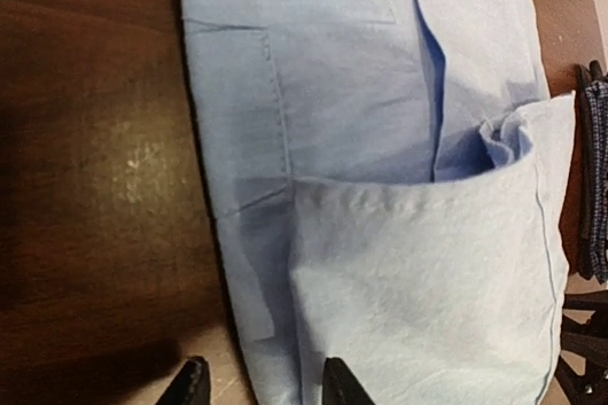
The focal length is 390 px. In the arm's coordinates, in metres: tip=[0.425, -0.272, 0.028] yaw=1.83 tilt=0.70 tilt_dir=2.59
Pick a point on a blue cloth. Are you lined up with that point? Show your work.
Blue cloth: pixel (363, 49)
Where the gripper would land, going straight down: (241, 357)
Offset right in the picture ≈ 0.035 m
Offset up in the picture ≈ 0.094 m
Picture right, in the arm's axes = (cos(yaw), sin(yaw)) = (cos(1.83), sin(1.83)) = (-0.256, 0.967)
Picture up, in the arm's axes = (-sin(yaw), cos(yaw)) = (-0.967, -0.256)
Move = offset right × picture right + offset up × picture up = 0.035 × (-0.256, 0.967) + 0.094 × (-0.967, -0.256) = (-0.100, 0.010) m
Target = tip + move = (0.425, -0.272) + (-0.100, 0.010) = (0.325, -0.262) m
Length of the move = √((-0.100)² + 0.010²) = 0.100 m
Lined up (within 0.02 m)? 0.100 ≥ 0.02, so no
